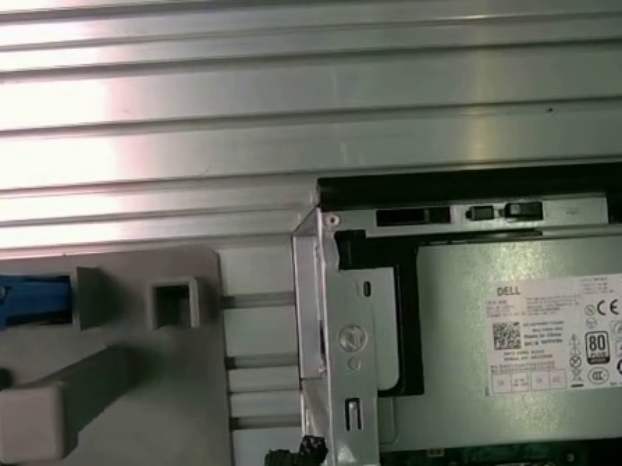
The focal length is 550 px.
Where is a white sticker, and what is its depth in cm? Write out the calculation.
Pixel: (611, 330)
Edges: (584, 277), (591, 388)
Span in the image = sqrt((591 - 584)^2 + (388 - 277)^2) = 111 px
Physical span: about 4.2 cm
Distance from the camera = focal length * physical span / span in the image = 550 * 4.2 / 111 = 20.8 cm
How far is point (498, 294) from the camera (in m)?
0.205
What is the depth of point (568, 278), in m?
0.205
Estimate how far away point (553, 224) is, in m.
0.197
